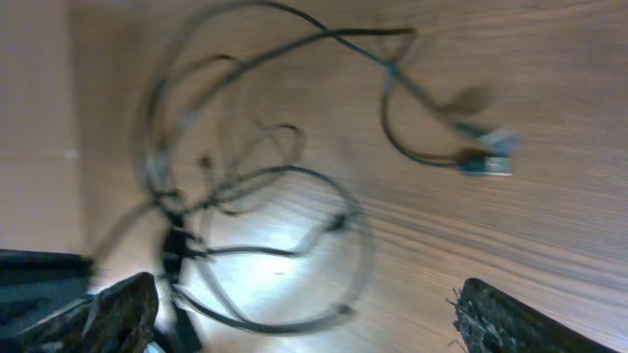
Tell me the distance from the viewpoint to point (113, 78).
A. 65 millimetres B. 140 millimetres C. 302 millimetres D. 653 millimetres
D
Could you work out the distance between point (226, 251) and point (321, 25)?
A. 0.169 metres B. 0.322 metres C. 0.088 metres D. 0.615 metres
B
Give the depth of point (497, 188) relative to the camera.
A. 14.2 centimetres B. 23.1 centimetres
B
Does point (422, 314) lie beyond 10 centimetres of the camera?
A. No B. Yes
B
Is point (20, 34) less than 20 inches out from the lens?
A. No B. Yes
A
